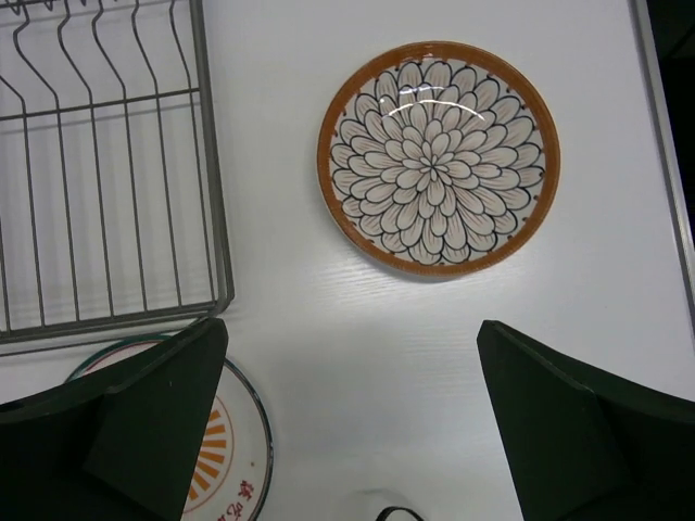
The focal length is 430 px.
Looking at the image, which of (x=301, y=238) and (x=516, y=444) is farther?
(x=301, y=238)

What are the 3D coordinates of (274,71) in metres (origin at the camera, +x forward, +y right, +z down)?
(0.402, -0.077, -0.184)

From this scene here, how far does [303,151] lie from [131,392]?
1.096 ft

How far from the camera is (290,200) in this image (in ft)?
1.28

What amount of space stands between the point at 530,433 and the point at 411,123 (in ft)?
1.10

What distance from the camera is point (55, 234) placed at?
0.39 metres

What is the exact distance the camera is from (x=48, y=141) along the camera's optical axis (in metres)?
0.40

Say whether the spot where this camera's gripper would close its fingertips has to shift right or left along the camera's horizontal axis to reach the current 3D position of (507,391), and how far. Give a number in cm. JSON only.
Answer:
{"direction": "right", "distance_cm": 4.6}

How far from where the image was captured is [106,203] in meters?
0.39

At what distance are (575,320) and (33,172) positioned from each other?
0.52 m

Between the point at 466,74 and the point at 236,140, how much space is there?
0.22m

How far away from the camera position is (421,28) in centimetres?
40.4

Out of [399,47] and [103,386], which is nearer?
[103,386]

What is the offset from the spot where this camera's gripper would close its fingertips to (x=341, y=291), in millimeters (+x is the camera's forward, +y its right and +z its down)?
(233, -10, 1)

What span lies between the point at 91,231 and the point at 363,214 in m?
0.25

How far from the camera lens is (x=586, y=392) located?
0.08 m

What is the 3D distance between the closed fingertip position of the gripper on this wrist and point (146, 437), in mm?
72

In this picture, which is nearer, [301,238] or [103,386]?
[103,386]

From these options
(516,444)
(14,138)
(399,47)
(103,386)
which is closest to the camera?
(103,386)

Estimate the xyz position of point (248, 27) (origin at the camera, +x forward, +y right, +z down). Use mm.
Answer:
(406, -103, -228)

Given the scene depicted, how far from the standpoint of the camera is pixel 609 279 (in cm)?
38.0

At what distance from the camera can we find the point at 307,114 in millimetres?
398

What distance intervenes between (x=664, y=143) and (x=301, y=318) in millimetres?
373

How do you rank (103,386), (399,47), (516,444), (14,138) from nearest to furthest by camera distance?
(103,386) → (516,444) → (399,47) → (14,138)

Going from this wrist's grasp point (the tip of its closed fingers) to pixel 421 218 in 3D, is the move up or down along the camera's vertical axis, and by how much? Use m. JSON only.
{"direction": "up", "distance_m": 0.064}

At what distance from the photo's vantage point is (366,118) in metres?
0.39

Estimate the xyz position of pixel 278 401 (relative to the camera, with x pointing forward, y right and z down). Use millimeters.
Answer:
(374, -68, 119)
